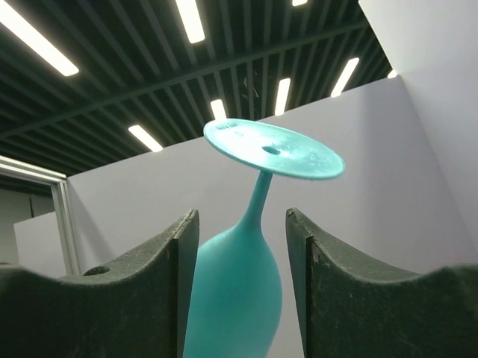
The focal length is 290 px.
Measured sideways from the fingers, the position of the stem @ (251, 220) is 0.2 inches right.
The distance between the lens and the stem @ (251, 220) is 6.6 inches.
